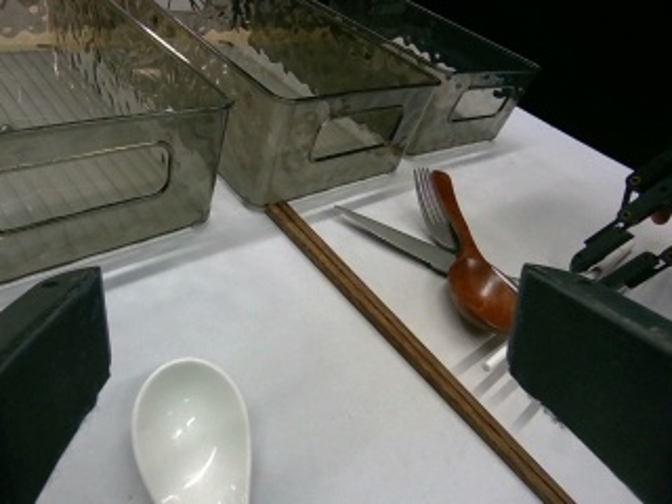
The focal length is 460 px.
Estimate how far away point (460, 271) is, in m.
0.26
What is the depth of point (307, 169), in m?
0.29
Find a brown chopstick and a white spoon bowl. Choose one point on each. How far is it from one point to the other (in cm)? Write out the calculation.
Brown chopstick: pixel (284, 215), depth ≈ 28.7 cm
White spoon bowl: pixel (190, 435), depth ≈ 17.1 cm
Gap in the image plane ≈ 10.0 cm
Depth gap = 28.7 − 17.1 = 11.6 cm
Distance = √(gap in the image plane² + depth gap²) = √(10.0² + 11.6²) = 15.3 cm
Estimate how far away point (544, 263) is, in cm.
32.6
